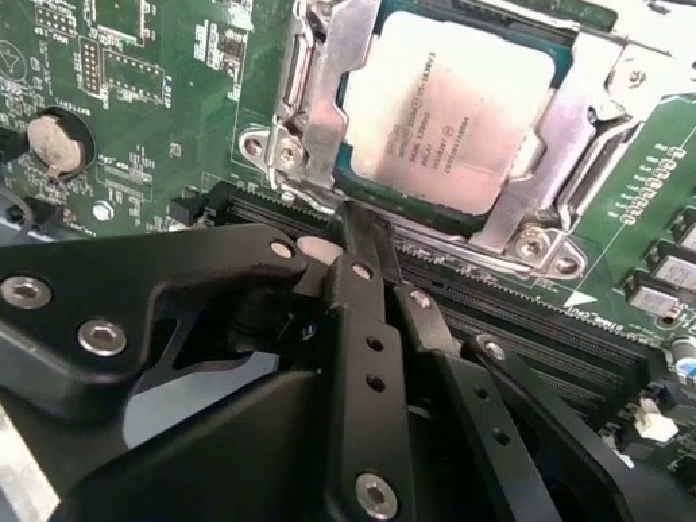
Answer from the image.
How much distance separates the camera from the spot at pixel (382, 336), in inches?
Approximately 3.9 inches.
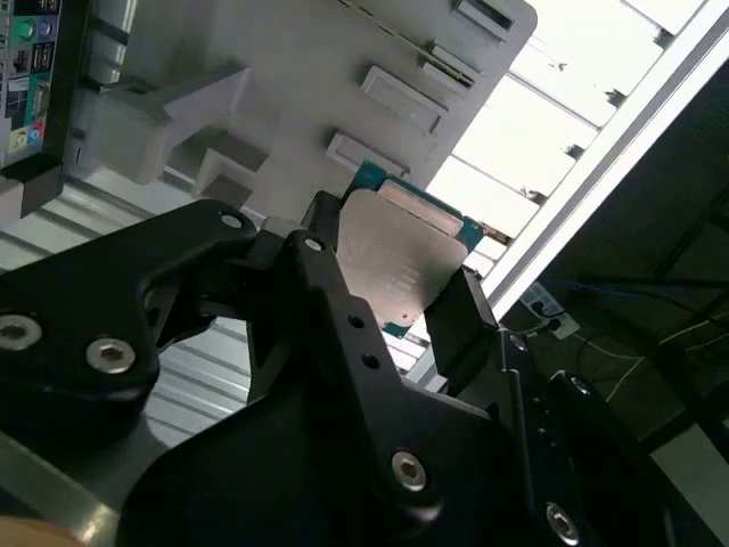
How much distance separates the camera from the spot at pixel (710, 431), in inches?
Approximately 44.7 inches.
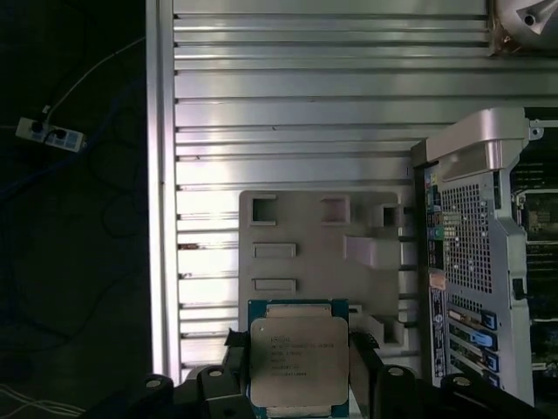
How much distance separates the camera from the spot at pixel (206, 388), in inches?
Approximately 4.1 inches.
